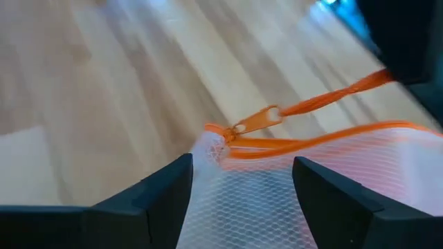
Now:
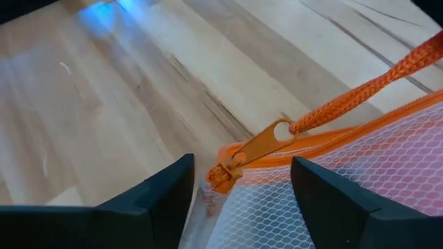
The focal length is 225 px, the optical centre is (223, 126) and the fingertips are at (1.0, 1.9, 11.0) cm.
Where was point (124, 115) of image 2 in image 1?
[113, 74]
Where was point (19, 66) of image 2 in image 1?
out of view
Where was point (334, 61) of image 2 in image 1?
[299, 84]
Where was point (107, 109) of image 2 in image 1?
[95, 63]
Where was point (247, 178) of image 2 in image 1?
[223, 164]
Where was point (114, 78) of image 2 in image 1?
[109, 37]
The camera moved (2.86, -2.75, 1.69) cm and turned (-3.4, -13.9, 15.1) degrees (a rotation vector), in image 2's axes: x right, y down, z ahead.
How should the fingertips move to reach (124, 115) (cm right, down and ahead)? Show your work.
Match in image 1: (113, 74)
Lens distortion: small
With the camera's turn undone = (113, 74) rotated by (3.4, 13.9, -15.1) degrees = (163, 87)
Disparity in x = 163 − 124 = 39 px
Pixels from centre = 163 − 223 = -60 px
Depth = (focal length × move right − pixels from centre × move ahead) ÷ disparity = (225 × 2.86 − (-60) × 1.69) ÷ 39 = (643.5 − (-101.4)) ÷ 39 = 744.9 ÷ 39 = 19.1 cm
Right of the camera = (x − centre x) × depth ÷ focal length = (124 − 223) × 19.1 ÷ 225 = -8.4 cm
Down from the camera = (y − centre y) × depth ÷ focal length = (115 − 126) × 19.1 ÷ 225 = -0.9 cm
Offset = (right, down, depth) − fingertips = (-8.4, -0.9, 19.1) − (1.0, 1.9, 11.0) = (-9.4, -2.8, 8.1) cm
Would closing now pinch that exact spot? no
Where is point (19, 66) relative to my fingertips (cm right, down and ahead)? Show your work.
Match in image 1: out of view, so can't triangulate
Estimated depth ≈ 22.2 cm
Right of the camera ≈ -20.4 cm
Down from the camera ≈ -6.0 cm
Offset = (right, down, depth) − fingertips = (-20.4, -6.0, 22.2) − (1.0, 1.9, 11.0) = (-21.4, -7.9, 11.2) cm
Would closing now pinch that exact spot? no
